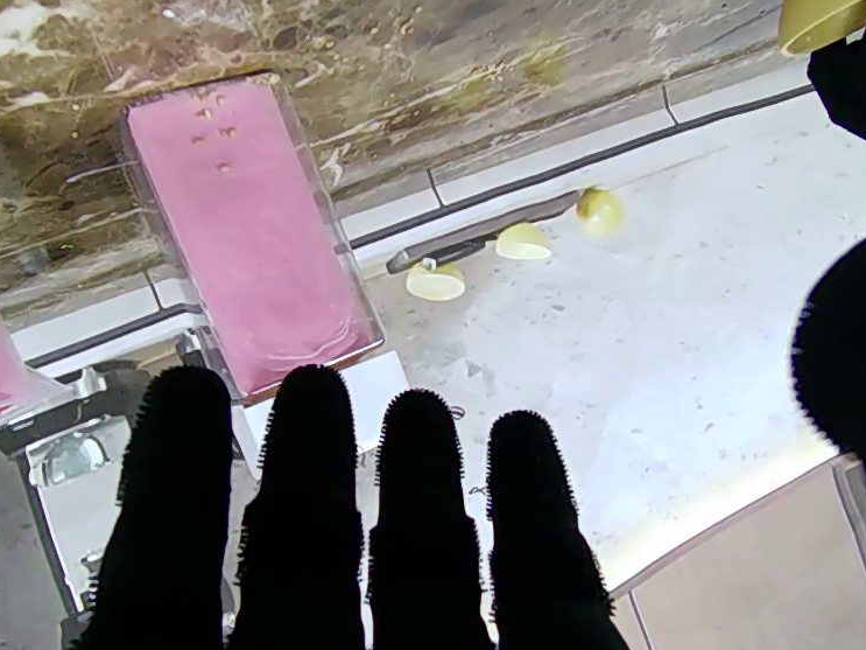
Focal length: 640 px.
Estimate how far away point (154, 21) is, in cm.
17.0
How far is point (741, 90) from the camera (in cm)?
58.1
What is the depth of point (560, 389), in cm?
51.3
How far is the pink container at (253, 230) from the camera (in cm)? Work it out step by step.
Real size ≈ 5.6 cm
Edge pixels: (176, 260), (329, 198)
Size in pixels = √((329 − 176)² + (260 − 198)²) = 165 px
Depth = focal length × real size / size in pixels = 640 × 5.6 / 165 = 21.7 cm
